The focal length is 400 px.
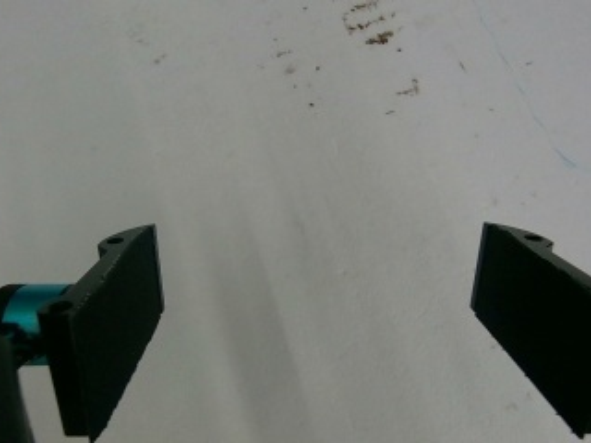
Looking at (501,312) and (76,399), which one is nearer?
(76,399)

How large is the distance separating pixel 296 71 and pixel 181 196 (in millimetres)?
89

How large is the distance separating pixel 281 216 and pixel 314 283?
0.035 meters

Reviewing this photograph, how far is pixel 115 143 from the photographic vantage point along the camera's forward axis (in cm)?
19.2

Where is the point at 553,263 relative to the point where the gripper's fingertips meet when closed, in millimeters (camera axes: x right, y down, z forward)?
(47, 2, -33)

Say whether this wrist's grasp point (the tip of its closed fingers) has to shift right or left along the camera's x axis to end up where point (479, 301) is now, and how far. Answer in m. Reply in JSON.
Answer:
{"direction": "right", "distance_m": 0.045}

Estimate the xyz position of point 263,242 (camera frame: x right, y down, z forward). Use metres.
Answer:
(-0.016, 0.010, 0.190)

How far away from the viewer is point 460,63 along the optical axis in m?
0.224

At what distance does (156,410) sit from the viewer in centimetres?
17.0

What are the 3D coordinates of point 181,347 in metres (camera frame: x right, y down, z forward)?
(-0.051, 0.056, 0.176)

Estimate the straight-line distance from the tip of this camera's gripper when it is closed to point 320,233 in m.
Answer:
0.082

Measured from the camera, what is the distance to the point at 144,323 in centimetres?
8.8

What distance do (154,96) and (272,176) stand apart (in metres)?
0.073

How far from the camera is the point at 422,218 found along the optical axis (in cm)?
20.2

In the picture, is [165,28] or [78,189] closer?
[78,189]

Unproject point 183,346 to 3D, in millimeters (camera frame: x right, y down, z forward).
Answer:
(-50, 56, 177)

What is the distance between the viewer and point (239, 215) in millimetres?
192

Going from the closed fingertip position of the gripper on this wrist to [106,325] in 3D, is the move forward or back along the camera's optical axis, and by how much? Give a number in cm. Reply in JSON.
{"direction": "back", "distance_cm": 4.3}

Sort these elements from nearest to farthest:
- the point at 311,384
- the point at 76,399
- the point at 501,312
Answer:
the point at 76,399 → the point at 501,312 → the point at 311,384

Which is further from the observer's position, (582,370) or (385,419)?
(385,419)

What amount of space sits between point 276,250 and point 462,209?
96 mm

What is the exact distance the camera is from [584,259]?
0.208m

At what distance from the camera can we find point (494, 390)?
188 millimetres

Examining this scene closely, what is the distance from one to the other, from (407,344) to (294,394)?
56 millimetres

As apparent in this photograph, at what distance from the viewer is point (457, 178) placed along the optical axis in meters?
0.209

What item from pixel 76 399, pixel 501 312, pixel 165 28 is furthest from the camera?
pixel 165 28

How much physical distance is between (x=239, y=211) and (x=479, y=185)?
0.123 metres
